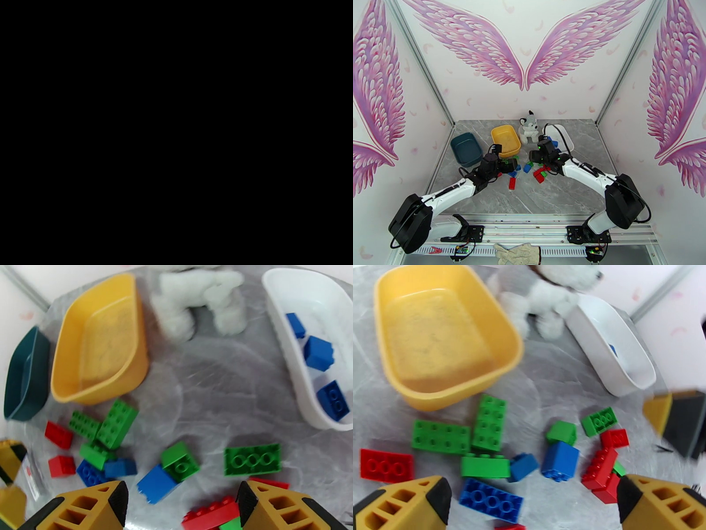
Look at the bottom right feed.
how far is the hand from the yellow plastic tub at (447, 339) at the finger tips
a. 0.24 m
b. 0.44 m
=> a
